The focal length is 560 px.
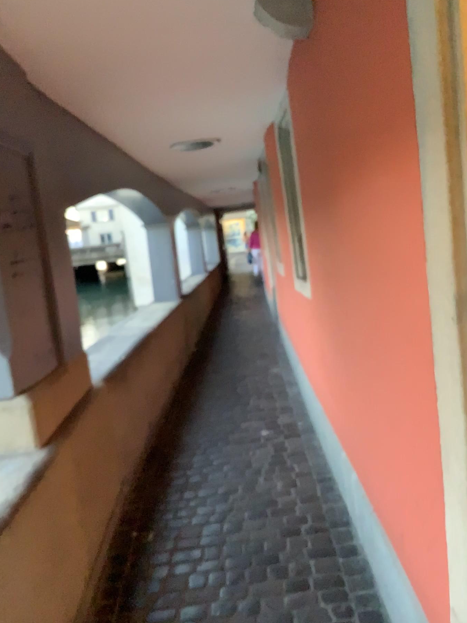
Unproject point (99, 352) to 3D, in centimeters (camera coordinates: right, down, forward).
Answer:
(-84, 26, 350)

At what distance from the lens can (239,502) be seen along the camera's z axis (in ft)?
9.16

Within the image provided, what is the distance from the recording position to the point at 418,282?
3.84 feet

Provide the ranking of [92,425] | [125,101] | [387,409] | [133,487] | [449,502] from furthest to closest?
[133,487] → [125,101] → [92,425] → [387,409] → [449,502]

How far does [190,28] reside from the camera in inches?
80.1

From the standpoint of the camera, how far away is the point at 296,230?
12.1ft

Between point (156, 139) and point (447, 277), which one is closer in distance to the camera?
point (447, 277)

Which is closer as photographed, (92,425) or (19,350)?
(19,350)

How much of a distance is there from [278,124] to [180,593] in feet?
9.11

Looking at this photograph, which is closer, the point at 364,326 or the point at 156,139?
the point at 364,326

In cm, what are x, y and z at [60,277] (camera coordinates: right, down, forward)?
(-80, -16, 258)

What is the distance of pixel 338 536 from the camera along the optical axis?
2.39 m

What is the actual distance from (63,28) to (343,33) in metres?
1.01

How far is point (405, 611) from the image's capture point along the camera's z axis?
62.3 inches

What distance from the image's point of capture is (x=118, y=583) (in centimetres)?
228

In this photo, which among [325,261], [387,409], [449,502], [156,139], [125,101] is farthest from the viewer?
[156,139]

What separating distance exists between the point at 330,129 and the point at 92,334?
2.48 metres

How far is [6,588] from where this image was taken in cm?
148

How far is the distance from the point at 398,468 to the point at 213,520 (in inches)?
54.2

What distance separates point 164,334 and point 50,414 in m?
2.77

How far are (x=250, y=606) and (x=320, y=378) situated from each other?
1294mm

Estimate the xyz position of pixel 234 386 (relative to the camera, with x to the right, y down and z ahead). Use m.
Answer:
(0.01, 0.64, 4.81)

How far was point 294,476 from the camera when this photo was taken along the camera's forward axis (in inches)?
118
